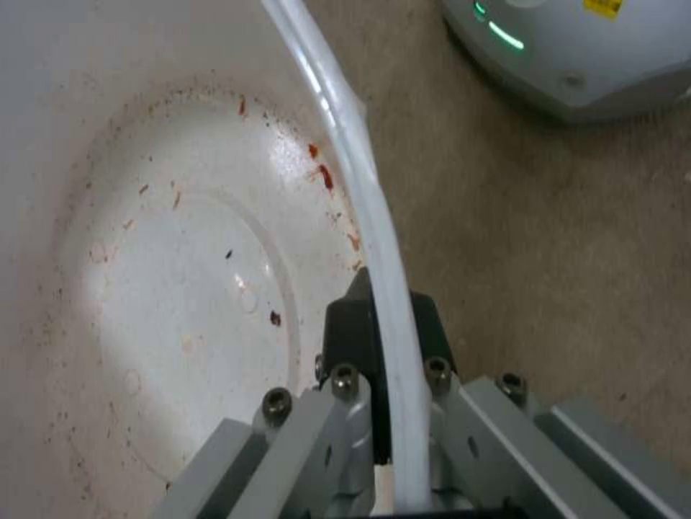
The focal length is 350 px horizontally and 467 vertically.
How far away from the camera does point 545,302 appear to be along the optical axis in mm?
653

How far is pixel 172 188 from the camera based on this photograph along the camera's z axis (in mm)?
206

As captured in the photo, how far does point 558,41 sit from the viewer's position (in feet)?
1.518

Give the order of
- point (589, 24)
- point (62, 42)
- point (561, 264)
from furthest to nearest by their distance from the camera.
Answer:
1. point (561, 264)
2. point (589, 24)
3. point (62, 42)

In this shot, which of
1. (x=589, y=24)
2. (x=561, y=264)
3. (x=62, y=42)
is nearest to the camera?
(x=62, y=42)

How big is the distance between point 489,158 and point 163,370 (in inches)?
25.13

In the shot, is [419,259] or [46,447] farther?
[419,259]

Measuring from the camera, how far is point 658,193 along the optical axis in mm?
595

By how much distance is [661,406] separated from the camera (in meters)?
0.607

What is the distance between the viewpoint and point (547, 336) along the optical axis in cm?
65.3

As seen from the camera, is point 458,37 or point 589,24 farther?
point 458,37

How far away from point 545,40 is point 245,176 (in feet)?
1.525

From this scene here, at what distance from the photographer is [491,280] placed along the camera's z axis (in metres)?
0.680

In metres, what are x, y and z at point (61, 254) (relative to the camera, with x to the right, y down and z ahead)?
(-0.168, -0.002, 0.208)

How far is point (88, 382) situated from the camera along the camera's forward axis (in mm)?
207

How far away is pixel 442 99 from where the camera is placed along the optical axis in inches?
27.47

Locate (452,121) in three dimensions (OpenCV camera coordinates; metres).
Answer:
(0.212, -0.203, 0.693)

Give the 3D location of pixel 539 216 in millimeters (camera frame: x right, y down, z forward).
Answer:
(363, -59, 653)

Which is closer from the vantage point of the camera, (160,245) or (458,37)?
(160,245)

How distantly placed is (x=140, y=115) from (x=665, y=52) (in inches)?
22.44

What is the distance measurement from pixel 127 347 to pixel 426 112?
635mm

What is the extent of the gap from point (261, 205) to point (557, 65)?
482mm

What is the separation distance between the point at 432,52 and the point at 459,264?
0.320 m
